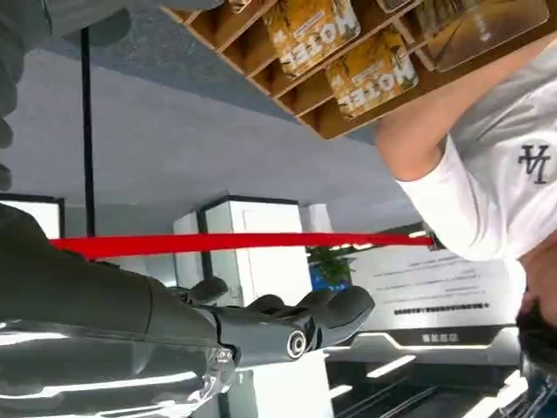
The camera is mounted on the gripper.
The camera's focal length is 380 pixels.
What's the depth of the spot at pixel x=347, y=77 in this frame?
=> 25.1cm
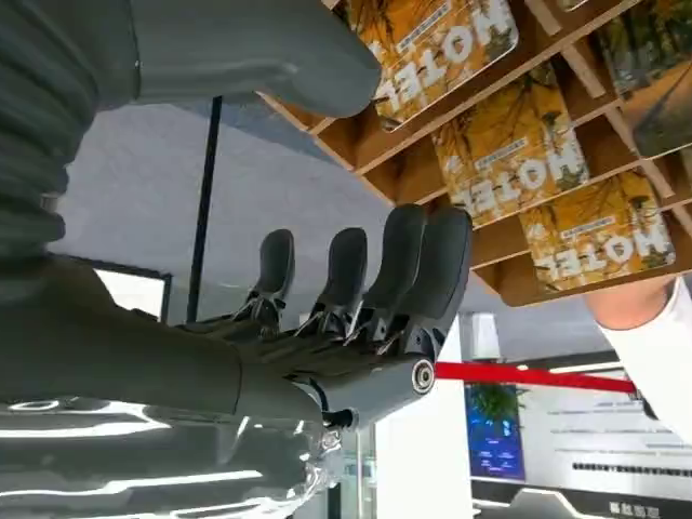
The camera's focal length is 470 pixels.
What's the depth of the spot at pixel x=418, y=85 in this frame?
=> 14.6cm
